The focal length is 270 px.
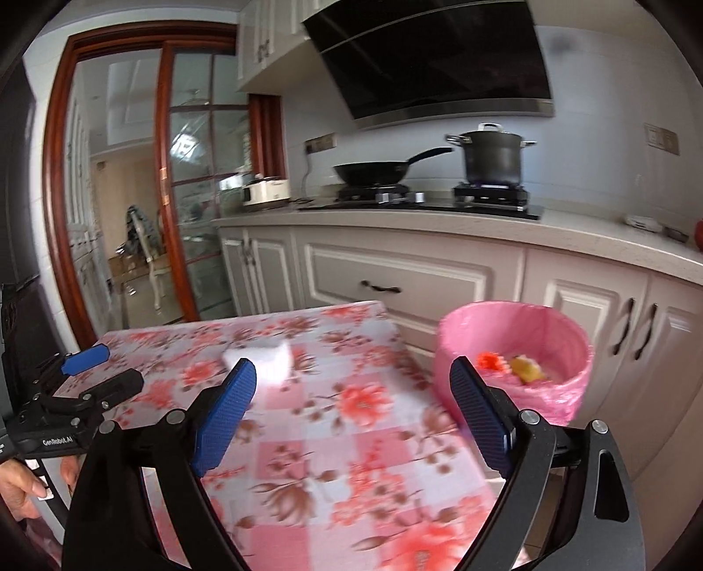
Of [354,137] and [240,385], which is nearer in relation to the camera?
[240,385]

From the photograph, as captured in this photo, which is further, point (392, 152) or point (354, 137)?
point (354, 137)

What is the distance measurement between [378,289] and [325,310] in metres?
0.187

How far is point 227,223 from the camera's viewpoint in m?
1.254

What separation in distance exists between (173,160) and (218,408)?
5.777 ft

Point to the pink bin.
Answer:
(515, 350)

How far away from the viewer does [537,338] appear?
38.9cm

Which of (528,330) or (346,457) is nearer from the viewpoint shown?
(346,457)

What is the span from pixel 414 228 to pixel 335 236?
11.15 inches

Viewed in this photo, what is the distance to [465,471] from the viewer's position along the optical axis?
218 mm

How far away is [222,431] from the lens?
0.079 meters

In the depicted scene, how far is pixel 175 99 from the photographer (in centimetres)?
108.8

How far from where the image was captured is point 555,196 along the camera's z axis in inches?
30.18

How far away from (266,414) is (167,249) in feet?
4.771

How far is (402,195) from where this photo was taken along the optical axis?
37.62 inches

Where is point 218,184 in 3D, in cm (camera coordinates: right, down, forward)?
(-88.2, -69.5, 152.2)

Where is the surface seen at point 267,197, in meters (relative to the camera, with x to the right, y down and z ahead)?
(-0.487, -0.526, 1.428)

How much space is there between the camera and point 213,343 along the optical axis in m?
0.499
